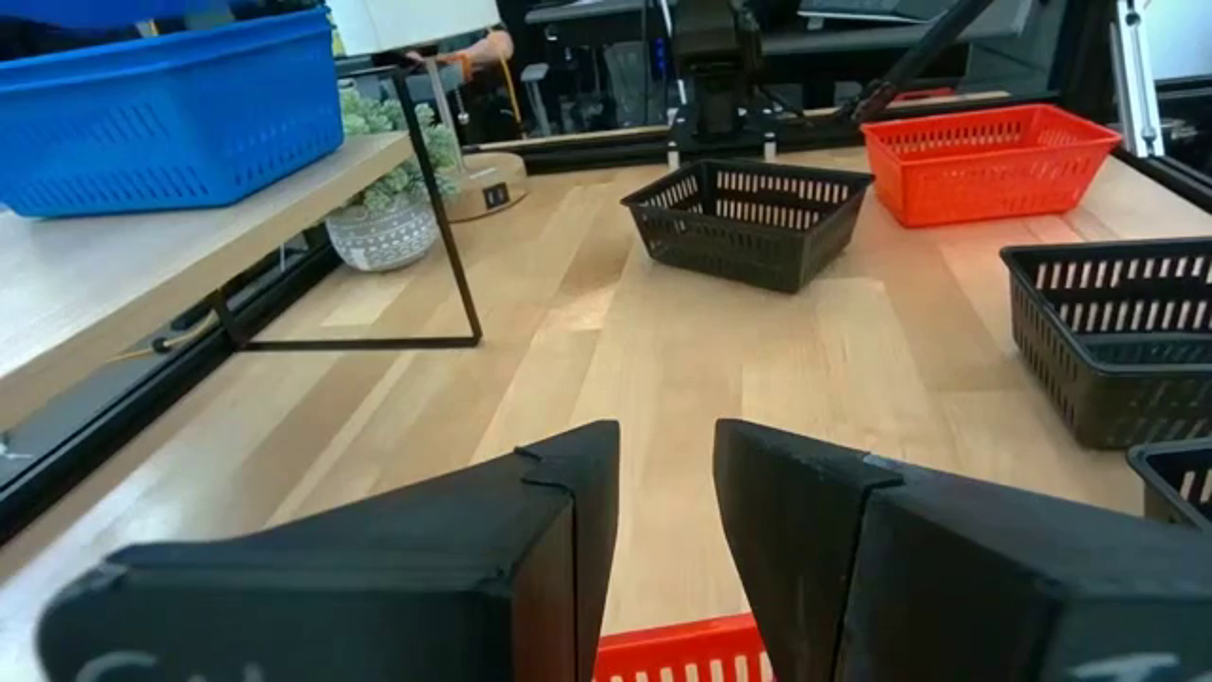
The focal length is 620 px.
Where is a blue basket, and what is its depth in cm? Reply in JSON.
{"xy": [154, 124], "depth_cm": 25.8}
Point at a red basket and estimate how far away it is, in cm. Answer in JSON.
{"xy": [998, 161], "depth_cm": 49.4}
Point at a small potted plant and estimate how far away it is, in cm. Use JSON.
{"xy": [385, 226], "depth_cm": 59.9}
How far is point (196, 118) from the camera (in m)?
0.258
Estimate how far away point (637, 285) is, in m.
0.524
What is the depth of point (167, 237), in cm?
25.7
